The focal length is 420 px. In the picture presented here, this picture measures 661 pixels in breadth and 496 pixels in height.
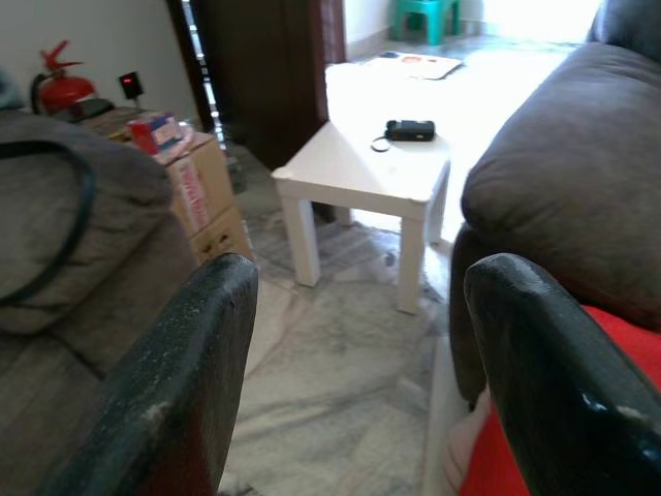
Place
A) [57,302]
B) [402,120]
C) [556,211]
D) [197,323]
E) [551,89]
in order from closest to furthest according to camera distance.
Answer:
[197,323] < [556,211] < [57,302] < [551,89] < [402,120]

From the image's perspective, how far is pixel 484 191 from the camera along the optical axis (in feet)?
1.545

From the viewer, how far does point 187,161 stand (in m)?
0.870

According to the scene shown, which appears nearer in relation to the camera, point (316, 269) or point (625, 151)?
point (625, 151)

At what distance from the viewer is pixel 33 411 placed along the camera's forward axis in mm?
511

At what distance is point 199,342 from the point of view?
0.210 feet

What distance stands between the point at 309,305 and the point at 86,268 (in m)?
0.632

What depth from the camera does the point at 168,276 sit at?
2.157ft

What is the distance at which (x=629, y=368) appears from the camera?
0.197 feet

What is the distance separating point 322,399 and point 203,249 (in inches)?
16.95

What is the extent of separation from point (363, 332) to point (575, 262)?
62.5 centimetres

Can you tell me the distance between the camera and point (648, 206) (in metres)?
0.424

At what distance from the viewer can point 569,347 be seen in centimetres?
6.3

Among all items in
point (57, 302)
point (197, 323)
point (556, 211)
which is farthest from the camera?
point (57, 302)

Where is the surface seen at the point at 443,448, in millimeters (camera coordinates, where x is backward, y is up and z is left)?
(-783, -384, -215)

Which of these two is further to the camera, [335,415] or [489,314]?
[335,415]

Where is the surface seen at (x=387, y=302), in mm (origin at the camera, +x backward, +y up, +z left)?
(-1065, -142, -147)

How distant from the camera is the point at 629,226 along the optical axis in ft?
1.353

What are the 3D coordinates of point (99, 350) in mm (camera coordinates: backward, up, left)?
(-592, -149, 328)

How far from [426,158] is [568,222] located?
0.521m

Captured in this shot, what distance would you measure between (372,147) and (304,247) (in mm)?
288

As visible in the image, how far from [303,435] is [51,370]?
1.557ft

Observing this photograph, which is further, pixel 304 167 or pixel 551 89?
pixel 304 167
